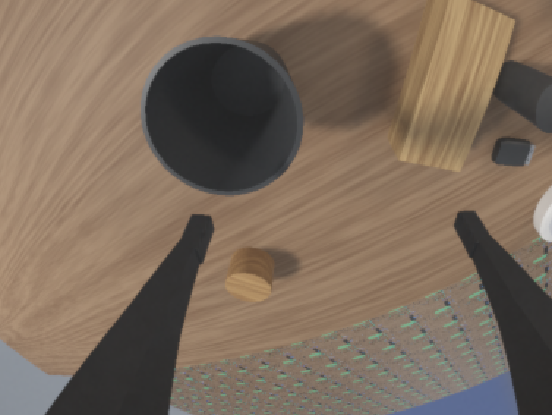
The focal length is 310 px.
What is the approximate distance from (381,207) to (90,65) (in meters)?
0.29

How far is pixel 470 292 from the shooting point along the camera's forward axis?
1.81 m

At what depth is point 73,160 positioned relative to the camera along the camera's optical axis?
0.913 feet

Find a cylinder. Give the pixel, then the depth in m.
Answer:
(535,96), 0.142 m

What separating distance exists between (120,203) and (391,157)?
271 millimetres

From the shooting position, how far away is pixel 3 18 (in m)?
0.19

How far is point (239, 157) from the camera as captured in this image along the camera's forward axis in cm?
19.4

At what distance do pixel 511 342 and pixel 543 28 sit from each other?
9.78 inches

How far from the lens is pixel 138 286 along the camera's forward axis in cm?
39.4

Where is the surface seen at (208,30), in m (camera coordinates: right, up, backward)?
(-0.052, 0.125, -0.196)

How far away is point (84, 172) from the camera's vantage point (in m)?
0.29

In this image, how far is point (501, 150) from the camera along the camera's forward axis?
8.50 inches

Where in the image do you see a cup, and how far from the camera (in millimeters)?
[223, 115], 222 millimeters

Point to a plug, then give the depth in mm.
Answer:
[513, 151], 214 mm

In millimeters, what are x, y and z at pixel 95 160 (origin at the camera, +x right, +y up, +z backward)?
(-182, 41, -275)

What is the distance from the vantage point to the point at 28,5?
18.1 centimetres

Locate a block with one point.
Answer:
(448, 81)
